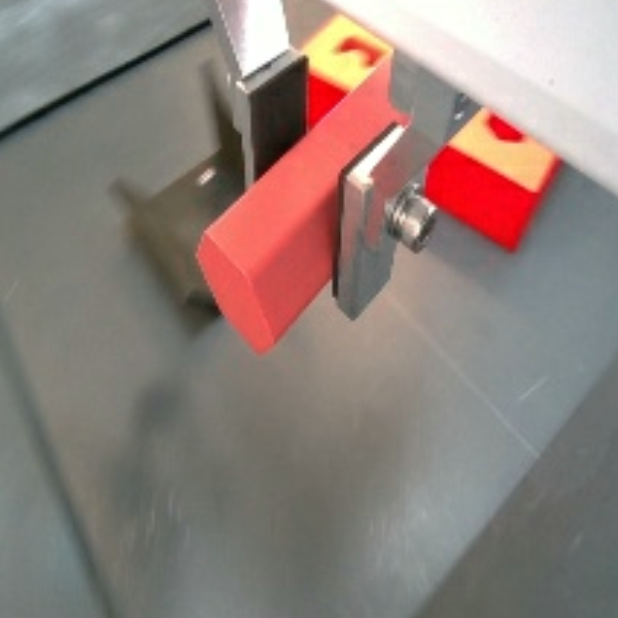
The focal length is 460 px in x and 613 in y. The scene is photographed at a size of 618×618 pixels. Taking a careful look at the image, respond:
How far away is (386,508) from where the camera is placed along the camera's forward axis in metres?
0.28

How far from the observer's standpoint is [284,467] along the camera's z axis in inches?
11.54

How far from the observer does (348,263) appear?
124 mm

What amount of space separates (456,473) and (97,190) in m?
0.36

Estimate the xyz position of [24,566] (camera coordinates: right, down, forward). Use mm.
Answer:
(-153, 105, 235)

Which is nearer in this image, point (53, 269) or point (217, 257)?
point (217, 257)

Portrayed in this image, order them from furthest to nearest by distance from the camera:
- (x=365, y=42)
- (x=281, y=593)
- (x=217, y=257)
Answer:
(x=365, y=42), (x=281, y=593), (x=217, y=257)

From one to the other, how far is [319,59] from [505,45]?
386 millimetres

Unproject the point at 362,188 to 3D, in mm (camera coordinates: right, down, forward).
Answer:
(13, -21, 108)

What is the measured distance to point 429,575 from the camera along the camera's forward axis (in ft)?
0.86

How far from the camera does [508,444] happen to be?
0.978 ft

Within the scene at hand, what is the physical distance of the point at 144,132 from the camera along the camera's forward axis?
458mm

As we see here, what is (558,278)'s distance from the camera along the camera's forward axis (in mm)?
362

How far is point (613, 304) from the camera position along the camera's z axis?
1.145ft

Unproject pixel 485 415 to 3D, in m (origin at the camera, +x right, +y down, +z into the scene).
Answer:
(0.119, 0.054, 0.308)

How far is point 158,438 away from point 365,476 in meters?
0.14

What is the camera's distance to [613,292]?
1.164ft

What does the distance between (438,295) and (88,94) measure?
1.322 feet

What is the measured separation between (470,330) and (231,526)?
0.657ft

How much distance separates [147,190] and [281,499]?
0.836 feet

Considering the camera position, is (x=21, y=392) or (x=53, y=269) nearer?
(x=21, y=392)

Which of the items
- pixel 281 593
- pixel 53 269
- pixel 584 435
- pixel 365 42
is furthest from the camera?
pixel 365 42

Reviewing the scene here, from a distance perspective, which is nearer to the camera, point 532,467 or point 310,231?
point 310,231
